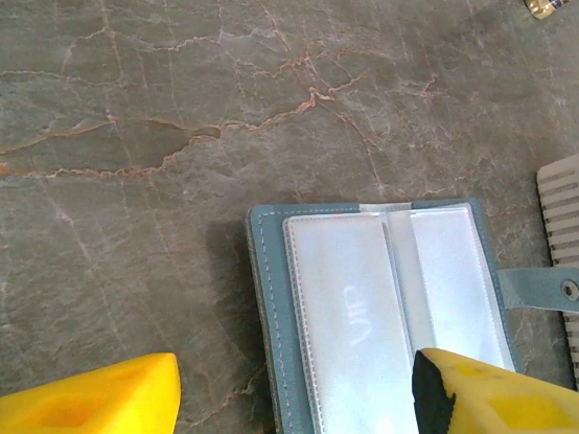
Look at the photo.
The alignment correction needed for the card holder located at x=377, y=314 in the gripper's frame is 3 cm to the right and 3 cm down.
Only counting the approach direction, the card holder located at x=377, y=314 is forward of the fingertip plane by 6 cm.
